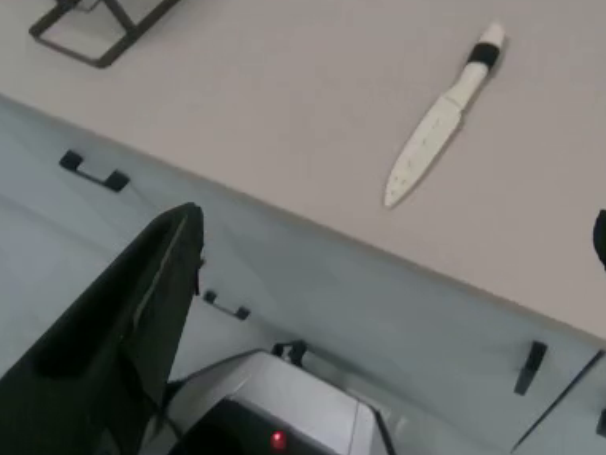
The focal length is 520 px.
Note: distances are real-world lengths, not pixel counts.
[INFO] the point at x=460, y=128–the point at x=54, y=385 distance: 0.399 m.
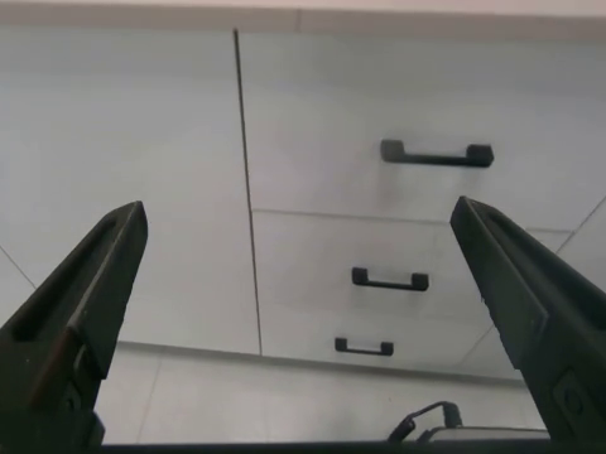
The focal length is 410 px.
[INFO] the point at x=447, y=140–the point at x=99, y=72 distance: 0.312 m.
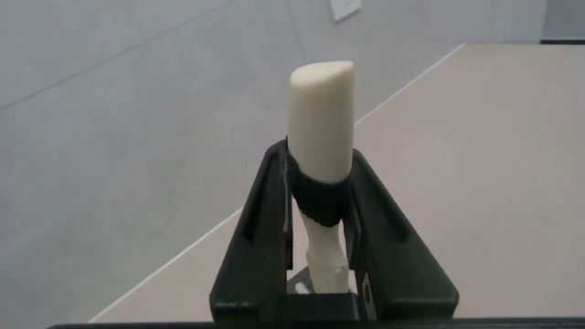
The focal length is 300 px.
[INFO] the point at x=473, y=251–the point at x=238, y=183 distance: 0.478 m.
